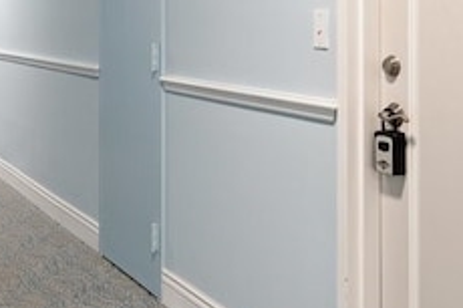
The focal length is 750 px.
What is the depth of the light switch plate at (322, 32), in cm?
230.7
